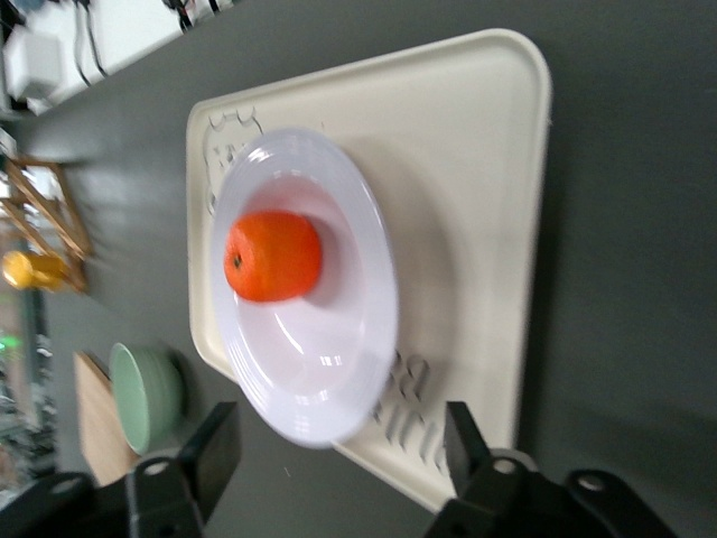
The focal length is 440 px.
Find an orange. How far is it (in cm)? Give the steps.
Pixel: (272, 254)
Edge pixels: (225, 256), (320, 256)
Size in the image = 320 - 225 = 95 px
Real size: about 6.7 cm
Depth = focal length * real size / size in the image = 440 * 6.7 / 95 = 31.0 cm
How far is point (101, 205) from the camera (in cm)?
74.7
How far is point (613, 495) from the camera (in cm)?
9.6
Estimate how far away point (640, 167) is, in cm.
18.3
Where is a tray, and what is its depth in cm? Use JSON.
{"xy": [441, 122], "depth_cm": 24.4}
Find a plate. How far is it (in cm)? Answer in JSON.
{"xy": [312, 355], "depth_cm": 34.8}
